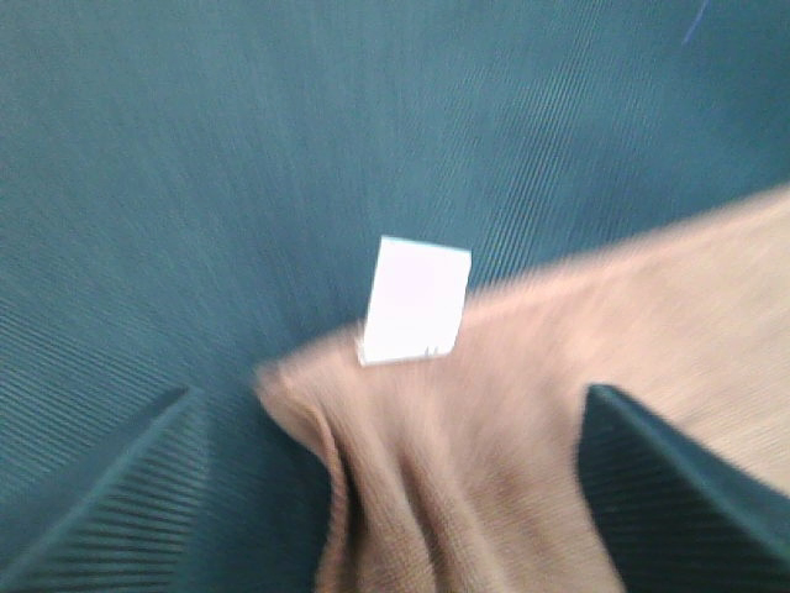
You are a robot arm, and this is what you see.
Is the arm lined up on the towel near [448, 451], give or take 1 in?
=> no
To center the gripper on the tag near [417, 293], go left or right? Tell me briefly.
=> Confirmed: right.
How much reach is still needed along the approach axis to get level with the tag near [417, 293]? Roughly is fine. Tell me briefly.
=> Around 4 in forward.
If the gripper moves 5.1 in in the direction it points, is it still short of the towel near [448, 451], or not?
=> no
